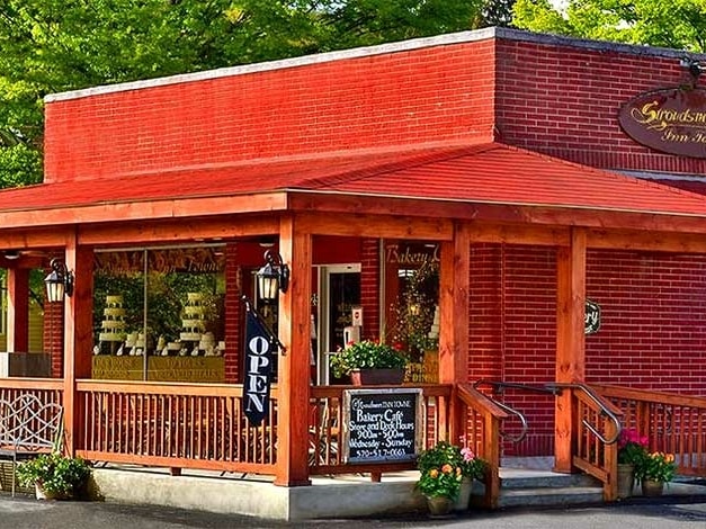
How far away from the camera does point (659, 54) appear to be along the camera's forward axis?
21209 mm

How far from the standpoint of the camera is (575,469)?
1830 centimetres

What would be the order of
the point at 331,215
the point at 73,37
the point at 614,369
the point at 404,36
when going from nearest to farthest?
the point at 331,215 < the point at 614,369 < the point at 73,37 < the point at 404,36

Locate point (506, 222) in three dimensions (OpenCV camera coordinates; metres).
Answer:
(1.53, -0.42, 17.47)

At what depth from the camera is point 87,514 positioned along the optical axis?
16.8 metres

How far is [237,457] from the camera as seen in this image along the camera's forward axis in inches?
683

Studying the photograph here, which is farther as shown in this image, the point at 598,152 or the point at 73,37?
the point at 73,37

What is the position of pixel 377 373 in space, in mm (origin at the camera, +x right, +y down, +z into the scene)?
(248, 1088, 17469)

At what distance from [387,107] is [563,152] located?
2.29 metres

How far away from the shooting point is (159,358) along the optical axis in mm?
24589

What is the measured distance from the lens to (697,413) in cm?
1946

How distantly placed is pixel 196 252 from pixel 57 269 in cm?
452

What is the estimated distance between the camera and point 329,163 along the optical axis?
2036 centimetres

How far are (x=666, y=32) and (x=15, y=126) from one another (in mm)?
13229

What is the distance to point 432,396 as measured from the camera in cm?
1770

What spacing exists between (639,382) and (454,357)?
3742mm

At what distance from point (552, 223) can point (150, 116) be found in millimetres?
8494

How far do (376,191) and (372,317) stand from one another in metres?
4.77

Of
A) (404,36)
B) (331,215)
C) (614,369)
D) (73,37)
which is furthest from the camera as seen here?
(404,36)

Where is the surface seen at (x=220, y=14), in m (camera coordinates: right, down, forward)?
(-2.59, -4.88, 34.00)

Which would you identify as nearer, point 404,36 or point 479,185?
point 479,185

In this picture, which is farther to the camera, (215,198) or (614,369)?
(614,369)

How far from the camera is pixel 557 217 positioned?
17.6 meters
